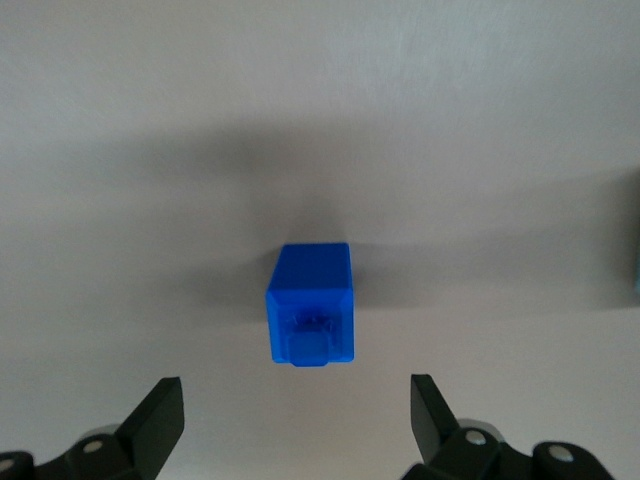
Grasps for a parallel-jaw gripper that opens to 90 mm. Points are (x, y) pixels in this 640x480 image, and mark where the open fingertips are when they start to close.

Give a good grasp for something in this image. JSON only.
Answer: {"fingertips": [[253, 312], [372, 309]]}

